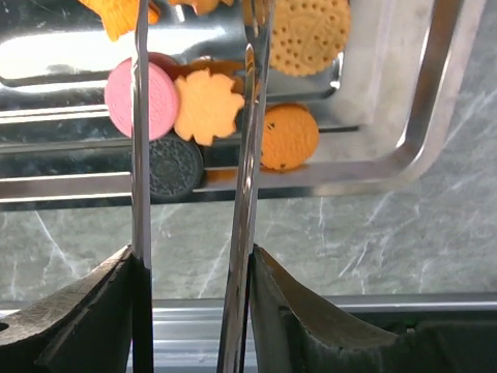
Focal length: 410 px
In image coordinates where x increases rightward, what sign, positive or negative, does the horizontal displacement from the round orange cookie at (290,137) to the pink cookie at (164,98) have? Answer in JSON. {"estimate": "negative"}
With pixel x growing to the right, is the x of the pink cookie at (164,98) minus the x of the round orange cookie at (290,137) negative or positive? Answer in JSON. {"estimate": "negative"}
